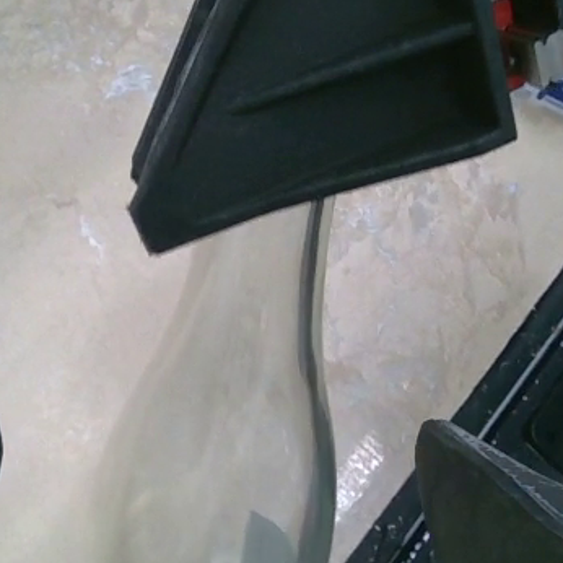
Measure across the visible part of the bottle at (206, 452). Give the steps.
True size: about 13.0 cm
Edge pixels: (109, 441), (334, 467)
Size in pixels = sqrt((334 - 109)^2 + (467 - 441)^2) = 226 px
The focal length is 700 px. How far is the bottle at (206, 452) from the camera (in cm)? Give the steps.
Distance = focal length * true size / size in pixels = 700 * 13.0 / 226 = 40.3 cm
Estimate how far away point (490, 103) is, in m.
0.134
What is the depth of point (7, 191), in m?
0.395
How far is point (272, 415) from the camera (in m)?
0.404
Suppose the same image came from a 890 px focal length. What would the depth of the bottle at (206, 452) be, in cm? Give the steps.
Distance = focal length * true size / size in pixels = 890 * 13.0 / 226 = 51.2 cm
